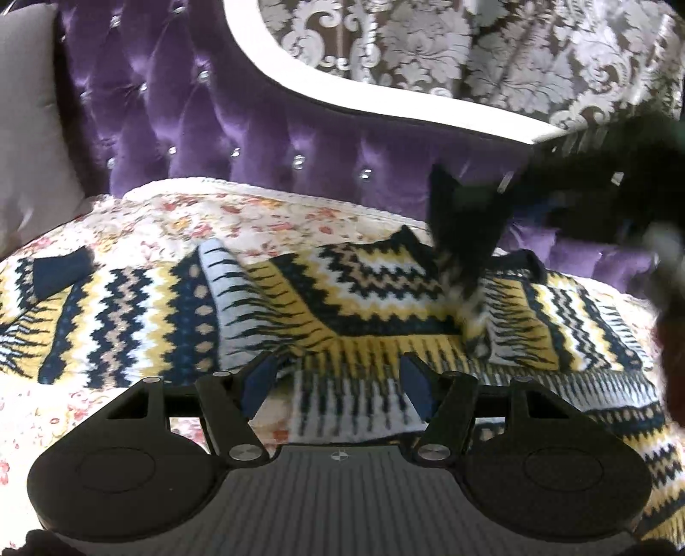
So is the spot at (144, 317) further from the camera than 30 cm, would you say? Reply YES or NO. NO
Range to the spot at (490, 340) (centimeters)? Looks like 22.6 cm.
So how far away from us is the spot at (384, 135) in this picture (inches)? 14.1 in, roughly.
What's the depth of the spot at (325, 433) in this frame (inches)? The spot at (325, 433) sits about 6.3 in away.
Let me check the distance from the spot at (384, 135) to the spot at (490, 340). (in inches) I get 10.6 in.
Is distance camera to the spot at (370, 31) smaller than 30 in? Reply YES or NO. YES
